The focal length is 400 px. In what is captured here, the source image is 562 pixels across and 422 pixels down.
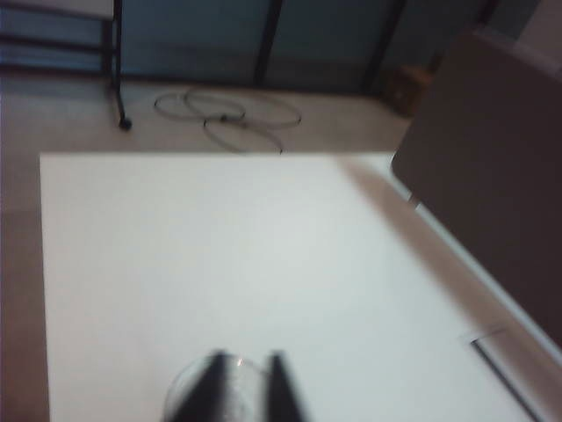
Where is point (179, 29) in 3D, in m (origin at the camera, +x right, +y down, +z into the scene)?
(-0.679, -1.149, 2.561)

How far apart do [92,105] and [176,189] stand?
6.066 feet

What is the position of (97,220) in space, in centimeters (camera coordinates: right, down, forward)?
(-28.5, 1.6, 60.8)

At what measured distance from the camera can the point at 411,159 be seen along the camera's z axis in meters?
0.876

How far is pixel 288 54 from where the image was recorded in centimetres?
297.9

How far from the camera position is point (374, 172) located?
38.18 inches

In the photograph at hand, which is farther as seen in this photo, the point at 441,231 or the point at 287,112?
the point at 287,112

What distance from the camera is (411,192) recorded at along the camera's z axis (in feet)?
2.914

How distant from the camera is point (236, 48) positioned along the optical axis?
279.5 cm

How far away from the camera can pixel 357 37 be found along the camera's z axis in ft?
10.212

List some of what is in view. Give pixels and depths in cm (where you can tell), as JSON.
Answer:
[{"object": "clear cup lid", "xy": [181, 396]}, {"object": "floor", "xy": [230, 111], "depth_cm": 265.1}]

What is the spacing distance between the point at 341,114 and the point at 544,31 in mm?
1439

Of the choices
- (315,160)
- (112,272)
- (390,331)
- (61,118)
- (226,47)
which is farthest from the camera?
(226,47)

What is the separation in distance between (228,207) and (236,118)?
198.0 cm

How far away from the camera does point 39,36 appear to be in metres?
2.173

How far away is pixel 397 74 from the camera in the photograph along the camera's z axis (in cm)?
344.4

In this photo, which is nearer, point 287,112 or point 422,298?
point 422,298

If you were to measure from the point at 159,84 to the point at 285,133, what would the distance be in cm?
90.2
